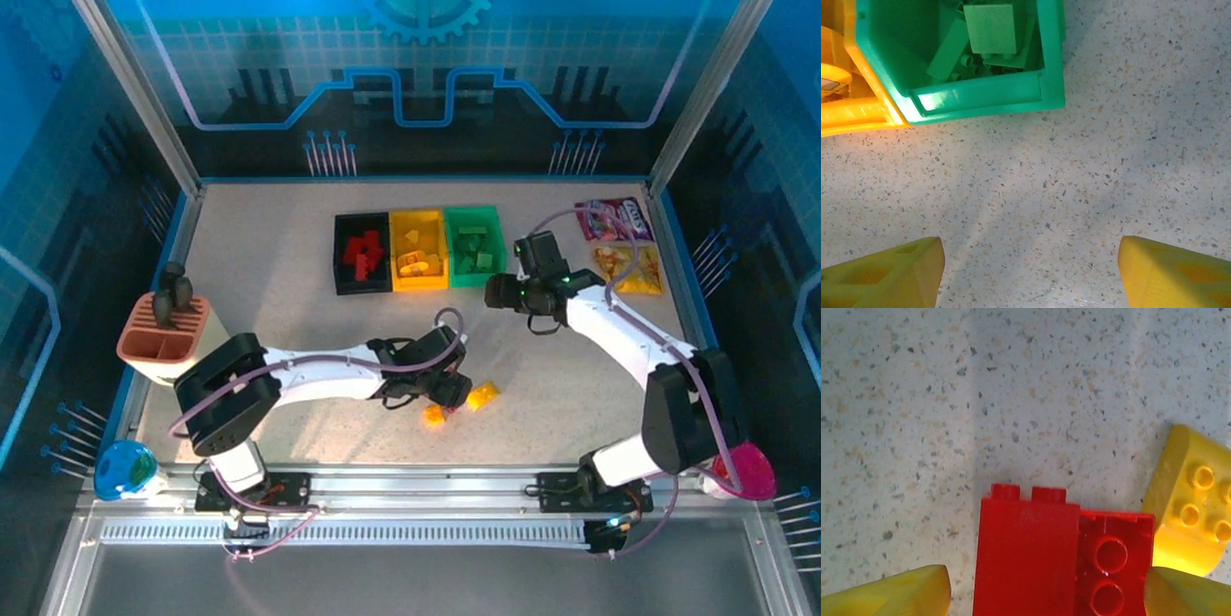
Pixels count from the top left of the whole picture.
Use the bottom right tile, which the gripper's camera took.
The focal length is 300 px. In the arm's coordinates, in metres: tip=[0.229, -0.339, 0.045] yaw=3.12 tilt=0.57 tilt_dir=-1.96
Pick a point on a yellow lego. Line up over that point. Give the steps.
Yellow lego: at (1196, 508)
Spot straight below the gripper: (1045, 582)
Offset right in the image ≈ 0.061 m
Offset up in the image ≈ 0.022 m
Image right, in the arm's axes = (cos(yaw), sin(yaw)) = (cos(3.12), sin(3.12)) = (-1.000, 0.022)
Image up, in the arm's axes = (-sin(yaw), cos(yaw)) = (-0.022, -1.000)
Move = offset right × image right + offset up × image up = 0.061 × (-1.000, 0.022) + 0.022 × (-0.022, -1.000) = (-0.061, -0.021) m
Goal = tip + move = (0.229, -0.339) + (-0.061, -0.021) = (0.168, -0.360) m
Length of the move = √((-0.061)² + (-0.021)²) = 0.065 m
Lined up already (within 0.02 m)? 0.065 ≥ 0.02, so no
